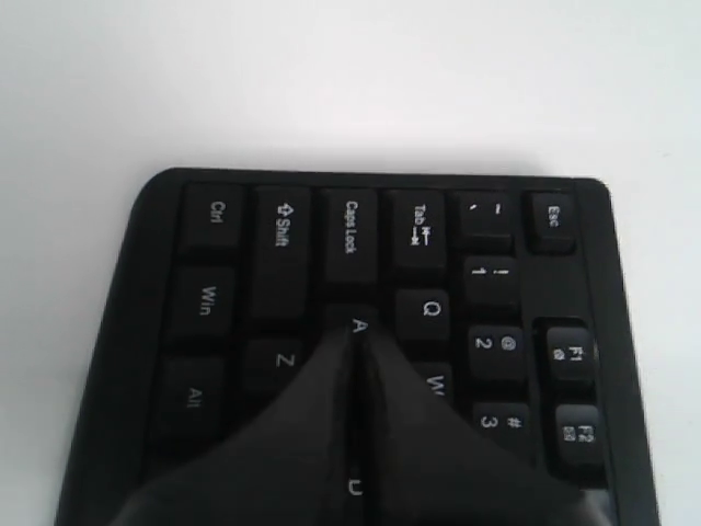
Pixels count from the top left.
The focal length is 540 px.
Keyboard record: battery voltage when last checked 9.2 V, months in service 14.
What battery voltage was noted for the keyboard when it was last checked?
9.2 V
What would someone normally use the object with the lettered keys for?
It is used for typing text and commands into a computer.
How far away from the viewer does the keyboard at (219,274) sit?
About 5.6 in
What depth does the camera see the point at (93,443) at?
About 5.2 in
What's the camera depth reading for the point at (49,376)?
About 5.9 in
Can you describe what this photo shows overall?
A black computer keyboard with white lettering lies on a plain white surface, turned sideways so its letters appear rotated. Only one end of it is in view, and dark, blurry gripper fingers reach in from the bottom of the picture and cover some of the keys.
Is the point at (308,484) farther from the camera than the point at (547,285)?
No
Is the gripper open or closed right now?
The gripper looks closed, with its dark fingers close together.
